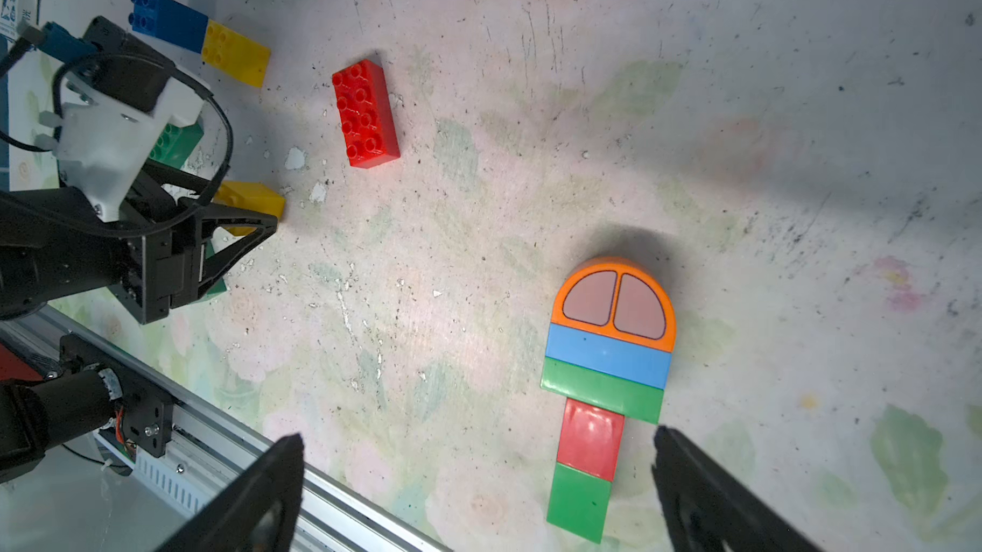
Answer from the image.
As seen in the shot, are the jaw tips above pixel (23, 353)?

no

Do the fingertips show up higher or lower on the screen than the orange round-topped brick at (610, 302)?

lower

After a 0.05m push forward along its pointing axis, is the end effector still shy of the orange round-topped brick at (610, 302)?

yes

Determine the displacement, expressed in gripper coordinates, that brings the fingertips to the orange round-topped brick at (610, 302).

0.075m to the right, then 0.028m down, then 0.100m forward

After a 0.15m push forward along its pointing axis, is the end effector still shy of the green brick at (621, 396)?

no

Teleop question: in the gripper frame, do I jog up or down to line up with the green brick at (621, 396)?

down

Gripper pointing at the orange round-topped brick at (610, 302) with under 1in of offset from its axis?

no

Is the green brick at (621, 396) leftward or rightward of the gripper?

right

